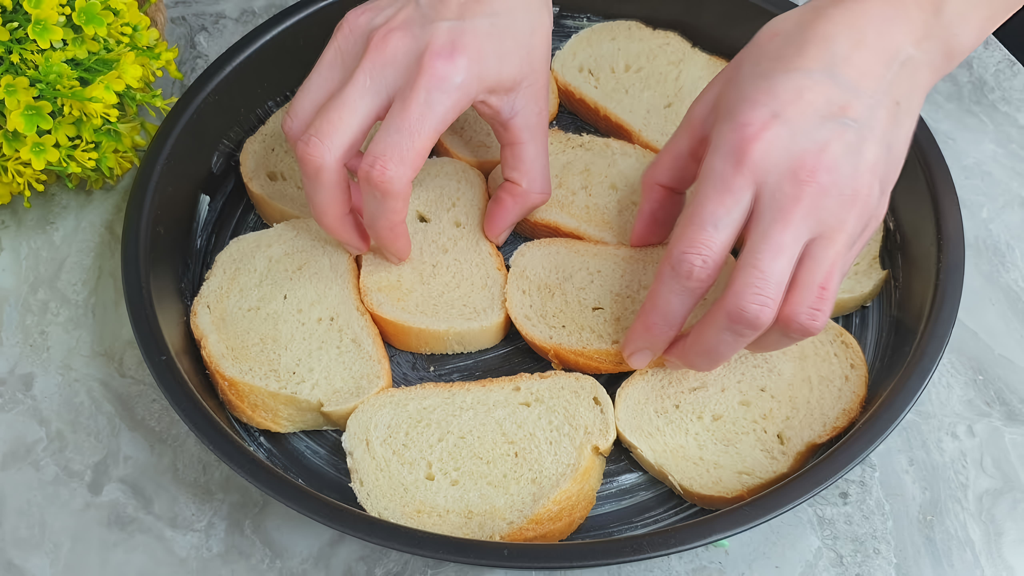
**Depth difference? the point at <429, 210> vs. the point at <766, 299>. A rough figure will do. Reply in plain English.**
That's about 124 mm.

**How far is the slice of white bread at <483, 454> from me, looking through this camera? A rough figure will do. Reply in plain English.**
Roughly 364 mm.

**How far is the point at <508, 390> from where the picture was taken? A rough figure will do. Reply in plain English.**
The depth is 382 mm.

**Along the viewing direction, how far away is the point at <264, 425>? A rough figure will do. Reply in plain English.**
The depth is 374 mm.

